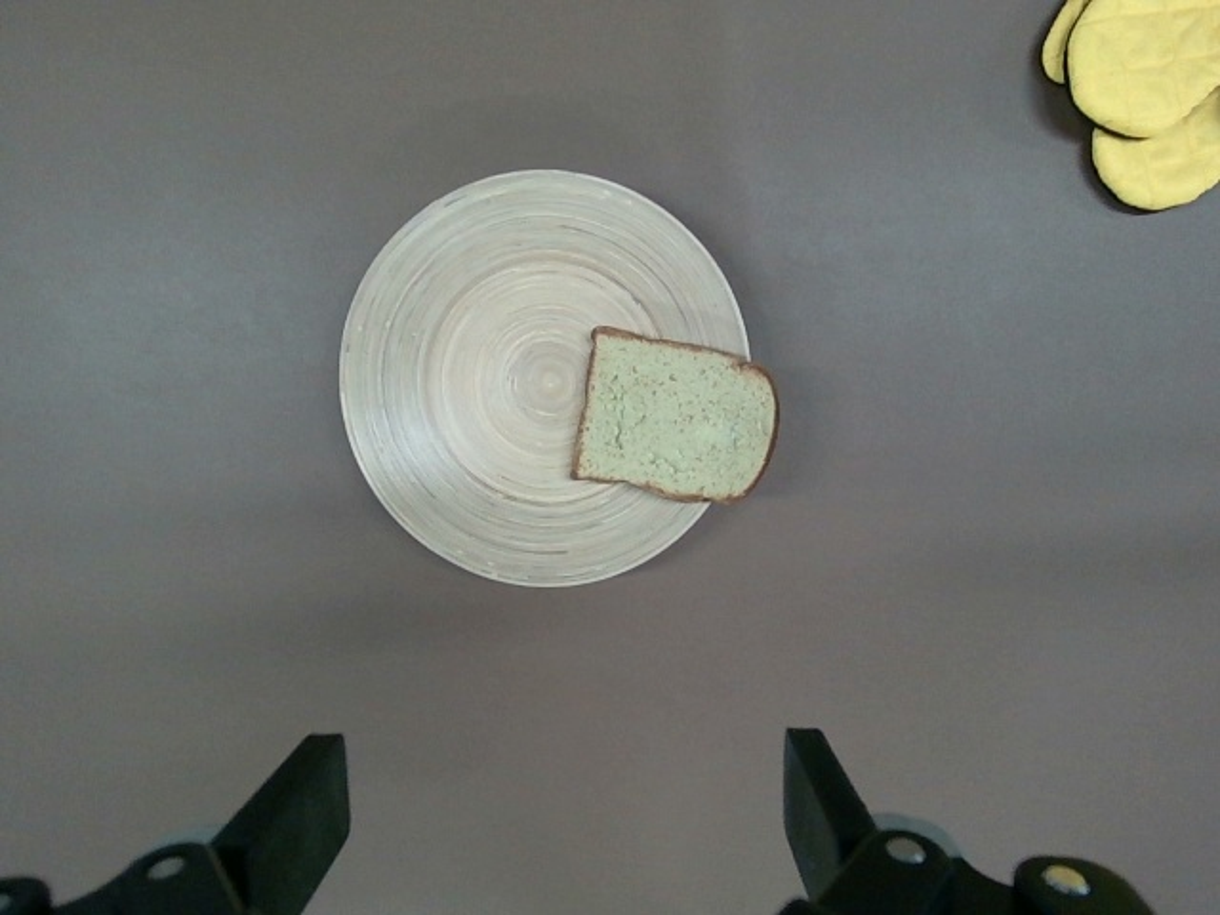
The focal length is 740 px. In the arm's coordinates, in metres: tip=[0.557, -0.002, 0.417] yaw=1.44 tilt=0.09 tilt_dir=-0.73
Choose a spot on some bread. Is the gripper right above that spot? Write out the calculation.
Bread: pixel (677, 416)
Spot straight below the gripper: (627, 467)
Error right in the image ≈ 0.036 m
Error up in the image ≈ 0.037 m
Image right, in the arm's axes = (cos(yaw), sin(yaw)) = (cos(1.44), sin(1.44)) = (0.130, 0.991)
Image up, in the arm's axes = (-sin(yaw), cos(yaw)) = (-0.991, 0.130)
Move = error right × image right + error up × image up = 0.036 × (0.130, 0.991) + 0.037 × (-0.991, 0.130) = (-0.032, 0.040) m
Goal = tip + move = (0.557, -0.002) + (-0.032, 0.040) = (0.525, 0.038) m
Length of the move = √((-0.032)² + 0.040²) = 0.051 m
Lined up (within 0.02 m)? 0.051 ≥ 0.02, so no
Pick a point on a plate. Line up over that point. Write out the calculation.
Plate: pixel (467, 382)
Spot straight below the gripper: (627, 467)
Error right in the image ≈ -0.122 m
Error up in the image ≈ 0.063 m
Image right, in the arm's axes = (cos(yaw), sin(yaw)) = (cos(1.44), sin(1.44)) = (0.130, 0.991)
Image up, in the arm's axes = (-sin(yaw), cos(yaw)) = (-0.991, 0.130)
Move = error right × image right + error up × image up = -0.122 × (0.130, 0.991) + 0.063 × (-0.991, 0.130) = (-0.078, -0.113) m
Goal = tip + move = (0.557, -0.002) + (-0.078, -0.113) = (0.479, -0.115) m
Length of the move = √((-0.078)² + (-0.113)²) = 0.137 m
Lined up before the move (within 0.02 m)? 0.137 ≥ 0.02, so no
